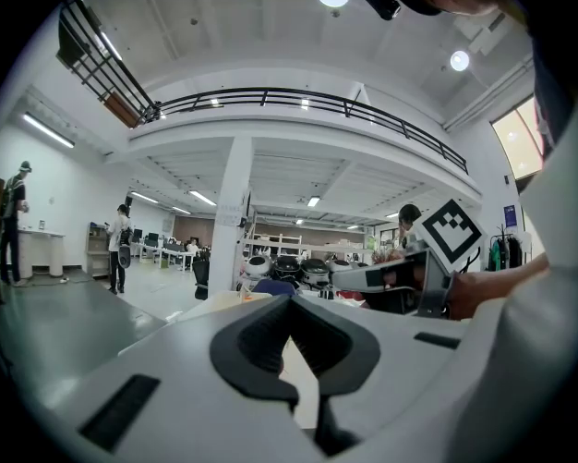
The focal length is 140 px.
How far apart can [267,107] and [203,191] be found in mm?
3584

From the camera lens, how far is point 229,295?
58.9cm

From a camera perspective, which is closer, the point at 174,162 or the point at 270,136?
the point at 270,136

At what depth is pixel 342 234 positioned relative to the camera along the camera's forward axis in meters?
4.70

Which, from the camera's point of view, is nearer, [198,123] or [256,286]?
[256,286]

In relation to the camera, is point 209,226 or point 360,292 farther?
point 209,226

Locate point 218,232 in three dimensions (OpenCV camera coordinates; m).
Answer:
(-0.705, 0.010, 1.309)

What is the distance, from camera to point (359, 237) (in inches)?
186.54

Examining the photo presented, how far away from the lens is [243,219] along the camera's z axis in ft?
4.51

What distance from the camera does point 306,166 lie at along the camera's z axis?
2.42 metres

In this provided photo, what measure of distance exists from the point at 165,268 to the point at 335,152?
21.502ft

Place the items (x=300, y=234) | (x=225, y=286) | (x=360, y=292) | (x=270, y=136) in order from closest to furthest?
(x=360, y=292) < (x=225, y=286) < (x=270, y=136) < (x=300, y=234)

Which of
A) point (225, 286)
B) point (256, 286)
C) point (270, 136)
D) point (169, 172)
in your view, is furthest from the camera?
point (169, 172)

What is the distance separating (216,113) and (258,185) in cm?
215.2

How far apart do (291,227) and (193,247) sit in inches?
142.84

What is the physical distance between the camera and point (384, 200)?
3455mm

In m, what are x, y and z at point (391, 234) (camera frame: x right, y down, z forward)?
(4.220, 0.125, 5.011)

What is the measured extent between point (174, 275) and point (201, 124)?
458.2cm

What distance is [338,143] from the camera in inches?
58.63

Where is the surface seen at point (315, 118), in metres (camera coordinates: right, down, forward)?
(0.314, -1.358, 1.389)

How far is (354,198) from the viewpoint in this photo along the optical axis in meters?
3.66

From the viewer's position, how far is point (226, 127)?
1.42 meters

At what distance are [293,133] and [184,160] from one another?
2303 mm
